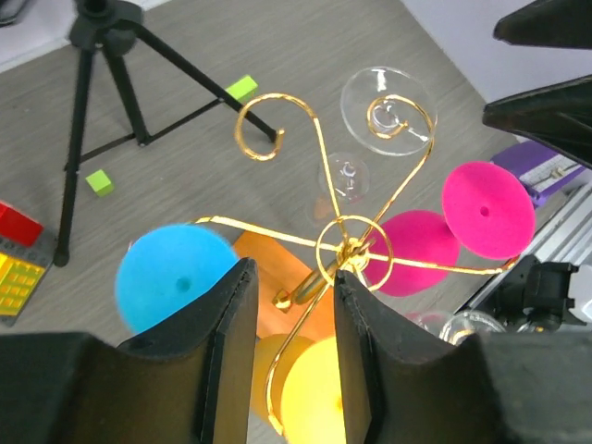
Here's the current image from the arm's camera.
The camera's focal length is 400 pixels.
Input: How far off is the spot at (566, 427) from the hub seen at (354, 252)?
Output: approx. 9.8 inches
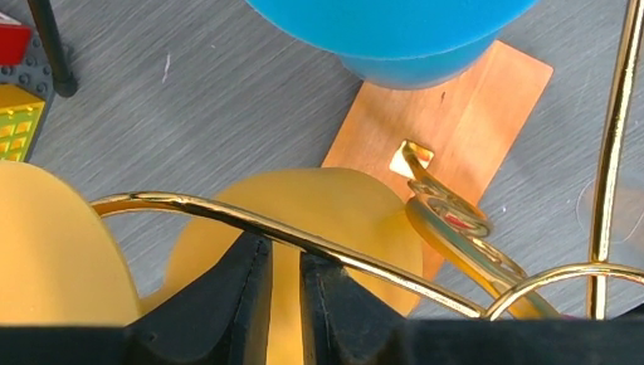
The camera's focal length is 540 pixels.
Input: How far off is the spot at (61, 96) from the spot at (354, 154)?
Output: approx. 9.8 inches
